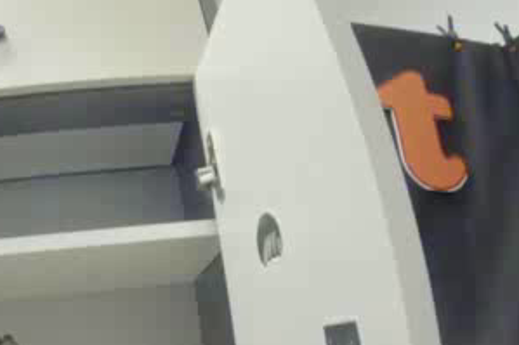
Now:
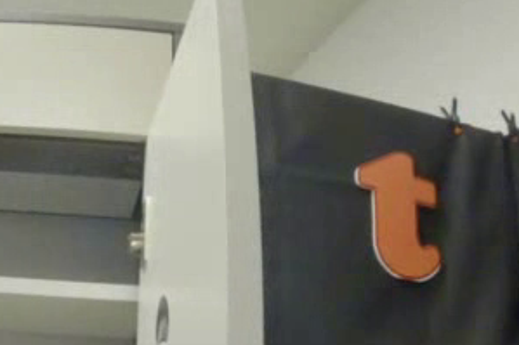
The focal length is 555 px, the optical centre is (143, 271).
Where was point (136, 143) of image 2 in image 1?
[182, 82]
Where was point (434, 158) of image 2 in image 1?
[441, 74]
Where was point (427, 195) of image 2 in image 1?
[443, 108]
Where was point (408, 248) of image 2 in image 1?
[435, 161]
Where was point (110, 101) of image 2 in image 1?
[147, 46]
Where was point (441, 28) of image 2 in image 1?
out of view
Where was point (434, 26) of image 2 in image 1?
out of view
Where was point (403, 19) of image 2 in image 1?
out of view
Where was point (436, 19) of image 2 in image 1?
out of view
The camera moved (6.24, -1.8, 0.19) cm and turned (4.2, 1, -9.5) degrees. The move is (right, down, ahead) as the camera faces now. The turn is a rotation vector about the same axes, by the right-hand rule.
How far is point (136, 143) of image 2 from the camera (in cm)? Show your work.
In image 1: (182, 82)
Lens distortion: too large to triangulate
Depth by eye ≈ 50.2 cm
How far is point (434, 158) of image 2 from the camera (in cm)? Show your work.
In image 1: (441, 74)
Lens distortion: too large to triangulate
Depth by eye ≈ 101.1 cm
